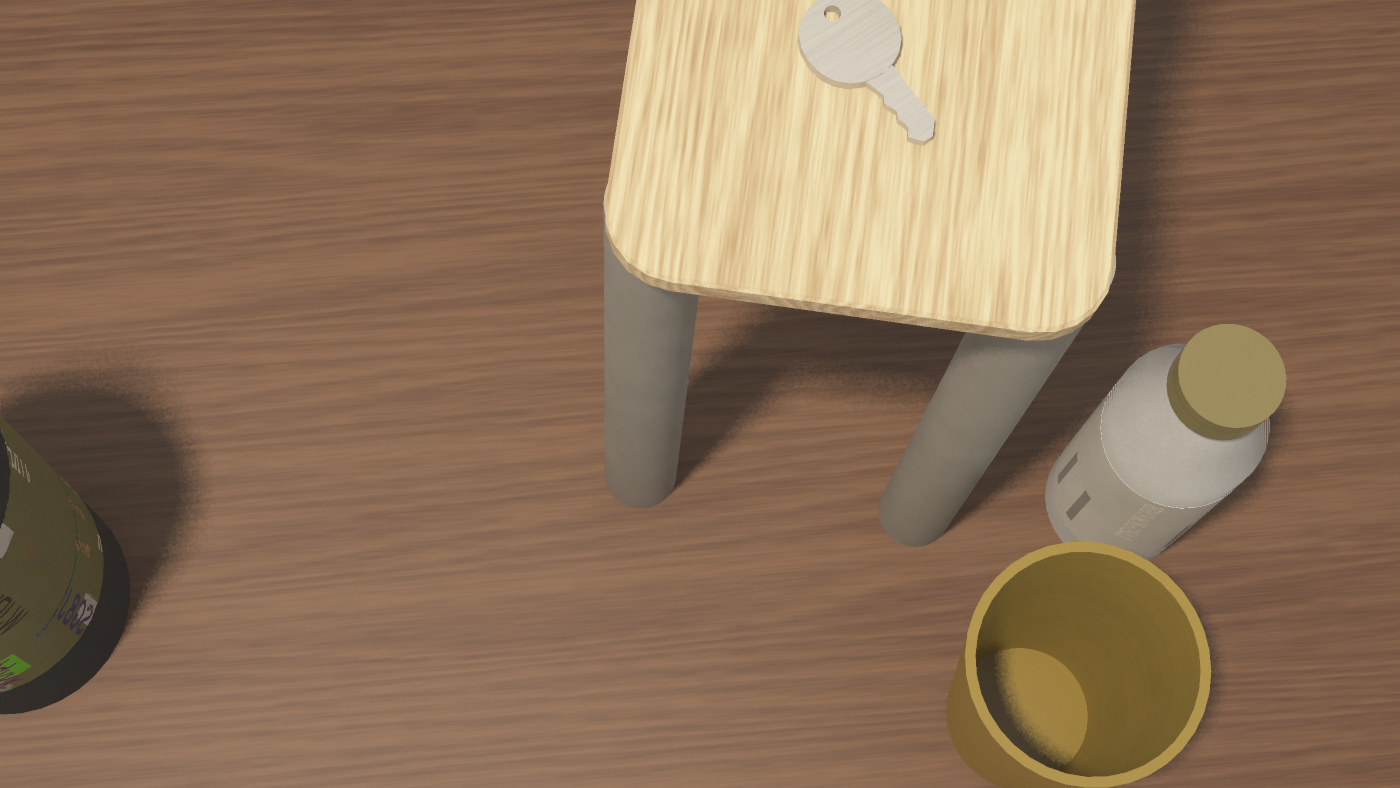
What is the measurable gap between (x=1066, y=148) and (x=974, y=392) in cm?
8.6

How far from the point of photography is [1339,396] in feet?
2.461

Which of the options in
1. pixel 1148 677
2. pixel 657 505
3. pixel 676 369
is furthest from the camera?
pixel 657 505

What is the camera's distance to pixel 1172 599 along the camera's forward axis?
62.2cm

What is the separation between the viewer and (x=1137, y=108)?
77.8 cm

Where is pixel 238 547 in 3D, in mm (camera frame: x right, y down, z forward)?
(-153, 51, 719)

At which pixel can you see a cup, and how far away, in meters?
(1078, 671), 0.709 meters

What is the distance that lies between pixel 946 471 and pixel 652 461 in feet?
0.307

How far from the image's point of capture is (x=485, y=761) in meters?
0.703

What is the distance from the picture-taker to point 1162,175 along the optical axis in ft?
2.528

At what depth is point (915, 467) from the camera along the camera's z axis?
0.653 m

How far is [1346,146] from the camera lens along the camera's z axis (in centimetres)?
77.7

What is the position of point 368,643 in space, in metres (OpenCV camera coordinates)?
(-0.109, 0.082, 0.712)

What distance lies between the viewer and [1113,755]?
2.160ft

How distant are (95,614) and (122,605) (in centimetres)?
2.9

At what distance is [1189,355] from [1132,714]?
0.129 m

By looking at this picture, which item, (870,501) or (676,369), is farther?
(870,501)

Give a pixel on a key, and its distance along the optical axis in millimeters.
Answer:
(863, 57), 500 millimeters

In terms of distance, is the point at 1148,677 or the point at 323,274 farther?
the point at 323,274
